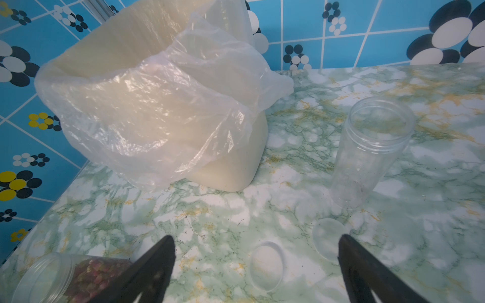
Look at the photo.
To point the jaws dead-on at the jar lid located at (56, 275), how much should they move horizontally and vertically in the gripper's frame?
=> Left 25.1 cm, down 14.4 cm
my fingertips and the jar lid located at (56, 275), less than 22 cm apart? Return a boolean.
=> False
